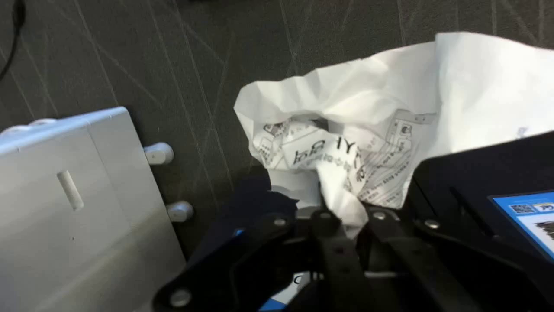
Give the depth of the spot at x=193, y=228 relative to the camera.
122.4 centimetres
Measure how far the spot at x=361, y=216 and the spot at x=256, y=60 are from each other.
91.9 centimetres
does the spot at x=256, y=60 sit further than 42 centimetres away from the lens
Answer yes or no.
yes
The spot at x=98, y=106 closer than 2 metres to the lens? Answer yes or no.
yes
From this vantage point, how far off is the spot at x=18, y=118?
118.8 centimetres
